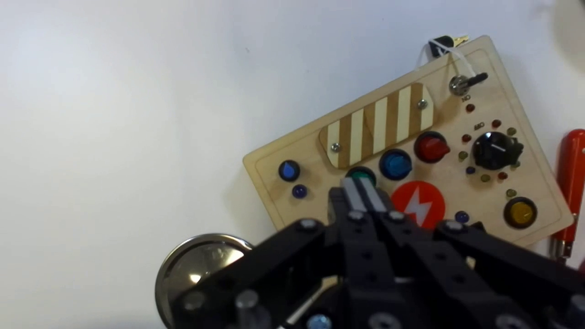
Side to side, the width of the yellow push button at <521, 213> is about 2.2 cm.
